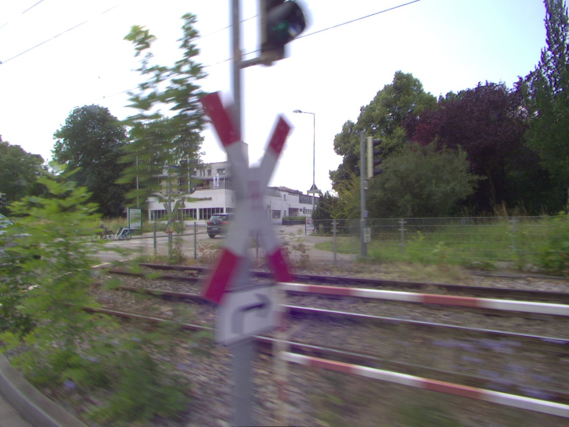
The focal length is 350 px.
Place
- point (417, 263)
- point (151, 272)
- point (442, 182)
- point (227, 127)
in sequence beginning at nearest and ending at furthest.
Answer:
1. point (227, 127)
2. point (417, 263)
3. point (151, 272)
4. point (442, 182)

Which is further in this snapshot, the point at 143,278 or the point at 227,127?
the point at 143,278

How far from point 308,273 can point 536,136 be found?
13739mm

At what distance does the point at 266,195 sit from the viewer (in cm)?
220

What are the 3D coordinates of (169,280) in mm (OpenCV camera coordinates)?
(-2934, 1633, 8764)

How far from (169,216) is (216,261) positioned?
868 centimetres

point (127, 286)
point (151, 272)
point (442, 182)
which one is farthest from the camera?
point (442, 182)

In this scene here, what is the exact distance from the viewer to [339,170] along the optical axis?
41.2 metres

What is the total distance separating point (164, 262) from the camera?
12.0 metres

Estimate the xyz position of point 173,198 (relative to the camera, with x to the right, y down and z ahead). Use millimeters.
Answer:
(-922, -117, 2849)

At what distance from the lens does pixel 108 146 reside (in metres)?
49.9

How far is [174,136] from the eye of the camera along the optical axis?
276 centimetres

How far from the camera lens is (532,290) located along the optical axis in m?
7.26

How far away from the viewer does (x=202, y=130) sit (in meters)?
2.93

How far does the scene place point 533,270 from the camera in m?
8.21

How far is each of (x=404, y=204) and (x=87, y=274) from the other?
12903mm

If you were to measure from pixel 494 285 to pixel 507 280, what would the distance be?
42cm

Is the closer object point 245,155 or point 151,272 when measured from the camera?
point 245,155

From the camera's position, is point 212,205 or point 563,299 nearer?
point 563,299

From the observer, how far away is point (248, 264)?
10.5 m

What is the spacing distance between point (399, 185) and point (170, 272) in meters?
9.53

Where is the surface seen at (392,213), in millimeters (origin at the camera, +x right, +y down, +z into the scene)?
(4963, -2, 16345)

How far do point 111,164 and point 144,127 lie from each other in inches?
2101
